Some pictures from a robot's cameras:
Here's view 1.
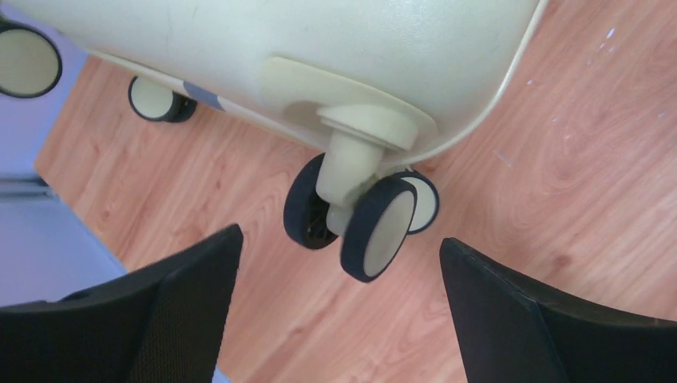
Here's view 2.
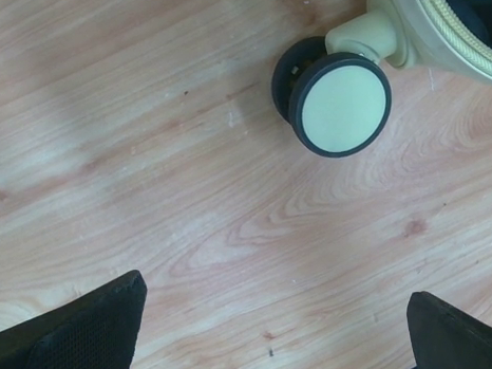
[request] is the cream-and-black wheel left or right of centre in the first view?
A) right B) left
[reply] B
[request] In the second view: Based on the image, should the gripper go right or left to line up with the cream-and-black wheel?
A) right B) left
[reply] A
